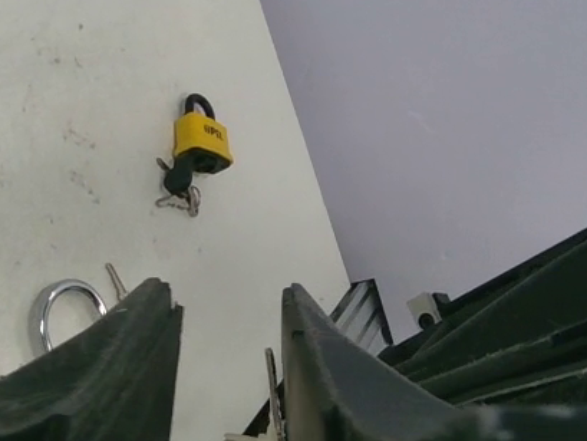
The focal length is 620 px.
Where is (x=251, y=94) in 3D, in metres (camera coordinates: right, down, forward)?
(-0.044, -0.129, 0.633)

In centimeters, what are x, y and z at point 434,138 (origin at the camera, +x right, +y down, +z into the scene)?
(15.9, -9.3, 72.4)

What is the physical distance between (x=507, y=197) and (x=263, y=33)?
328mm

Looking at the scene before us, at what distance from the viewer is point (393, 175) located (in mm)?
754

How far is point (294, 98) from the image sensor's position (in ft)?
2.518

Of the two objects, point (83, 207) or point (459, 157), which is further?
point (459, 157)

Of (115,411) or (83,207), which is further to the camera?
(83,207)

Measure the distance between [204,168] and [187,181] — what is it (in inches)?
1.86

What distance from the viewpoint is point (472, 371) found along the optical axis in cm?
17.2

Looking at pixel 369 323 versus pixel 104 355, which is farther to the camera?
pixel 369 323

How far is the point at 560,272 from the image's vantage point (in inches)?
7.09

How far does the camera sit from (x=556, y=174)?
2.266 feet

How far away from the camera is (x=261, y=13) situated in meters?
0.696

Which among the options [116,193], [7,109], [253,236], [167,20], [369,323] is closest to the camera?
[7,109]

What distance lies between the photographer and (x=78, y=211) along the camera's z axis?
0.388 meters

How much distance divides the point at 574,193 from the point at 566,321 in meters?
0.566

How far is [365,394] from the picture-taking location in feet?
0.268

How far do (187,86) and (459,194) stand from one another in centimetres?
35.8

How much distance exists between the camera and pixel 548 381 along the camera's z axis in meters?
0.175

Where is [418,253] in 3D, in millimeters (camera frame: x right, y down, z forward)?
(151, 40, 772)

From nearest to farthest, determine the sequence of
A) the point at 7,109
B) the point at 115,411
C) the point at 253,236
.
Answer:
the point at 115,411, the point at 7,109, the point at 253,236

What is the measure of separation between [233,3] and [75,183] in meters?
0.326

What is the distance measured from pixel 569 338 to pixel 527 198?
564 mm
